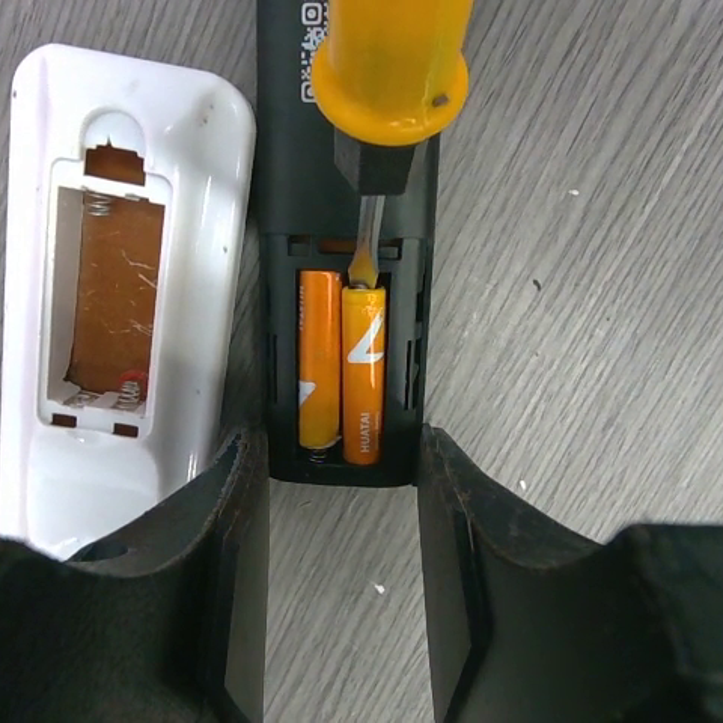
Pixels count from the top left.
After trading the spots of the white remote at (202, 181) and the orange-handled screwdriver at (390, 62), which way would the orange-handled screwdriver at (390, 62) have moved in the picture, left or right? Left
If you numbered the black remote at (273, 167) and the orange-handled screwdriver at (390, 62) from right to left, which would get number 1: the orange-handled screwdriver at (390, 62) or the black remote at (273, 167)? The orange-handled screwdriver
